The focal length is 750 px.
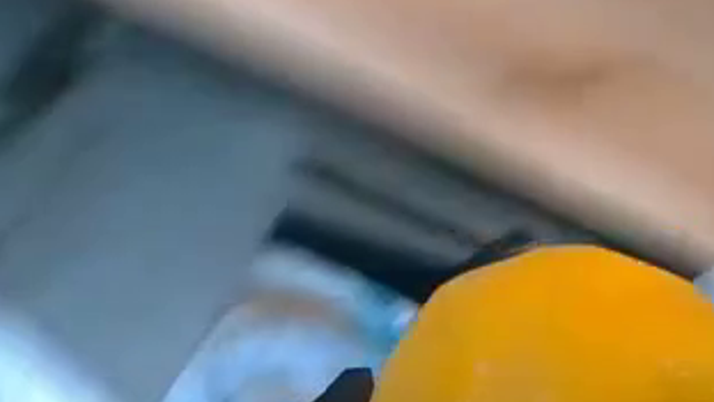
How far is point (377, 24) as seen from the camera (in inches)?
7.46

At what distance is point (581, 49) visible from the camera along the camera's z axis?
0.165 meters

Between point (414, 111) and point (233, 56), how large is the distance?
0.183 ft

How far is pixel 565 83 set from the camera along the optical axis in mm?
175

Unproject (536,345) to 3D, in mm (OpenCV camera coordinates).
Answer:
(19, 15, 77)

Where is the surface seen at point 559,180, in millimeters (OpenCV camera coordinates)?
(57, -6, 207)

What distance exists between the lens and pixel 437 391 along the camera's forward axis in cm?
7.9

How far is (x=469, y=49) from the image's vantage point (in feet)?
0.595

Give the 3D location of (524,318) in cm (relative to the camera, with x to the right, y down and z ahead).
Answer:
(1.8, 1.3, 8.0)

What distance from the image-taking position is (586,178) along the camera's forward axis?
0.200 meters

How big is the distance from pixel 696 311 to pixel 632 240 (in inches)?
5.40

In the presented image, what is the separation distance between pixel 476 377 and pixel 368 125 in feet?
0.506

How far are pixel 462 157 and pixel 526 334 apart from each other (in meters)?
0.142

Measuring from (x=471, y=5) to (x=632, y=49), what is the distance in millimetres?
37

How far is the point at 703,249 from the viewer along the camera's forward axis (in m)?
0.200

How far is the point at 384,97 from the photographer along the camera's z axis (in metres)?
0.211

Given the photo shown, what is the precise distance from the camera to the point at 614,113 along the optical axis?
0.176 metres

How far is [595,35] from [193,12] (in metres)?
0.112
